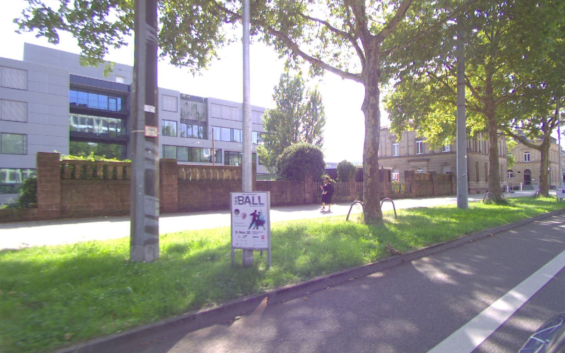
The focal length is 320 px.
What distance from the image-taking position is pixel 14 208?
11.5m

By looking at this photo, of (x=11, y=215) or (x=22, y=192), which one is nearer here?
(x=11, y=215)

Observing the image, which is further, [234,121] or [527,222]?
[234,121]

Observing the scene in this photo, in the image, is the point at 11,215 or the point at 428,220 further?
the point at 11,215

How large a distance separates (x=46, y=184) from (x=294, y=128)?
88.1ft

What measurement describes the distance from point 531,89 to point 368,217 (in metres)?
20.0

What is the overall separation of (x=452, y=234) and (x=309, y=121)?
29.9 m

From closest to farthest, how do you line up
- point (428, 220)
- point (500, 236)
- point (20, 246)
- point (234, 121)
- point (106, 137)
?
point (20, 246) < point (500, 236) < point (428, 220) < point (106, 137) < point (234, 121)

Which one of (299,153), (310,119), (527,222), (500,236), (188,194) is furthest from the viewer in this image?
(310,119)

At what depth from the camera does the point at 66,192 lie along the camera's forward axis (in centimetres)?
1268

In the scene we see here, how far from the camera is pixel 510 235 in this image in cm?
864

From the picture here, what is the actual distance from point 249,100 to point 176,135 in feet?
159

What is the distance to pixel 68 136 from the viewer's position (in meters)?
44.1

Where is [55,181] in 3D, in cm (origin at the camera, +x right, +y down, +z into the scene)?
(-875, 19, 1237)

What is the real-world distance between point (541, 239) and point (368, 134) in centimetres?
557

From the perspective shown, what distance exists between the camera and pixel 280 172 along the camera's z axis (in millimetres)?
21228

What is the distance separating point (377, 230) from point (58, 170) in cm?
1199

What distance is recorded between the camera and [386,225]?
9.51 m

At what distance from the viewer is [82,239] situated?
7792mm

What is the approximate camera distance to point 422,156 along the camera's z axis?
4458cm

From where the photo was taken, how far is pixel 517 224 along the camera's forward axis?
10.8 metres

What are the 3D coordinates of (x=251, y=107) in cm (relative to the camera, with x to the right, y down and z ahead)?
(-51, -111, 532)

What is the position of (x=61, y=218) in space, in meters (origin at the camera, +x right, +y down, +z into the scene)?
(-8.40, 1.55, 12.20)
